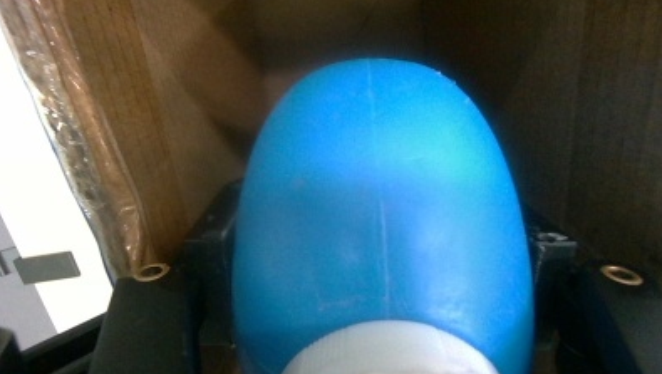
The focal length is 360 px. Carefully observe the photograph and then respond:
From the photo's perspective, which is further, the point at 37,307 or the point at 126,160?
the point at 37,307

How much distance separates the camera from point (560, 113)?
90mm

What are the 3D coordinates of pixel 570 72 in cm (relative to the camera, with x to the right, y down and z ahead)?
(5.5, -2.6, 8.4)

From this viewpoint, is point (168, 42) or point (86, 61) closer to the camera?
point (86, 61)

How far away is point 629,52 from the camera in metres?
0.068

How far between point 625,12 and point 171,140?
0.311 feet

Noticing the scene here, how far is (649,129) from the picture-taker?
2.63 inches

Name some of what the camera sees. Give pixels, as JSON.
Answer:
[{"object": "blue bottle", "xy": [381, 223]}]

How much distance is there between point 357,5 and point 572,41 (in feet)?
0.459

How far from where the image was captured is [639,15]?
0.214ft

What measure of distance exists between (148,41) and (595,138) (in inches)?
3.89

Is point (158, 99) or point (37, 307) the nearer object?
point (158, 99)

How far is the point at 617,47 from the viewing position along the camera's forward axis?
0.071 meters

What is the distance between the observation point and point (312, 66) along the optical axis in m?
0.207

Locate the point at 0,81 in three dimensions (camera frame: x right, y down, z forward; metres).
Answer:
(-0.207, -0.066, 0.222)

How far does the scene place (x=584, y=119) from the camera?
82mm

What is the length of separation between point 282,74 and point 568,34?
153 millimetres

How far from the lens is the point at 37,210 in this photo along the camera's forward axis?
24.8cm
